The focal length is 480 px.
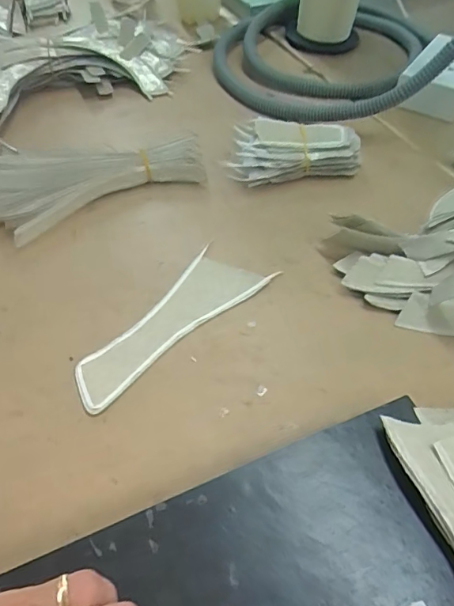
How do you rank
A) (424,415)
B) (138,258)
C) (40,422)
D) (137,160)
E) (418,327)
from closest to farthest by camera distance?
(424,415) → (40,422) → (418,327) → (138,258) → (137,160)

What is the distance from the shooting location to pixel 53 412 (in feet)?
1.031

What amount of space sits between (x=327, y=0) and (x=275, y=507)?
1.864 feet

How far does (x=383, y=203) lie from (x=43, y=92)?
40.4cm

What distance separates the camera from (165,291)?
0.380 metres

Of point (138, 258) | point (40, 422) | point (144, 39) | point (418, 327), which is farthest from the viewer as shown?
point (144, 39)

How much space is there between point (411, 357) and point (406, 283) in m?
0.057

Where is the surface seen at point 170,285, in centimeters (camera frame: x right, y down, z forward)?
(-4.5, -1.3, 38.2)

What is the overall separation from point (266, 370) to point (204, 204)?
184 millimetres

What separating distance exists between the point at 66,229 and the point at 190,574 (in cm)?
30.0

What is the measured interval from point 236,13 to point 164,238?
439 mm

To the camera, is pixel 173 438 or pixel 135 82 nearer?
pixel 173 438

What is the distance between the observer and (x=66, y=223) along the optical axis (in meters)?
0.425

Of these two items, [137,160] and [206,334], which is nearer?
[206,334]

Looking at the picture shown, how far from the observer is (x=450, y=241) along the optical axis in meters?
0.353

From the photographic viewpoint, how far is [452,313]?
34.4 centimetres

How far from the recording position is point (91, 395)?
31.8 cm

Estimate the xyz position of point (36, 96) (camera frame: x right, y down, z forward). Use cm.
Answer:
(-21.6, -23.4, 54.9)

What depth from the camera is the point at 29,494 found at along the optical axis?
0.282 meters

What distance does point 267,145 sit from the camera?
0.438 metres

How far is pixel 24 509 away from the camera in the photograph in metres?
0.277

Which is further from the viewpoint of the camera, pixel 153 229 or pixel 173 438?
pixel 153 229

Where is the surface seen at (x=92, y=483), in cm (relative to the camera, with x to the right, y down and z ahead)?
(-7.9, 10.6, 28.2)
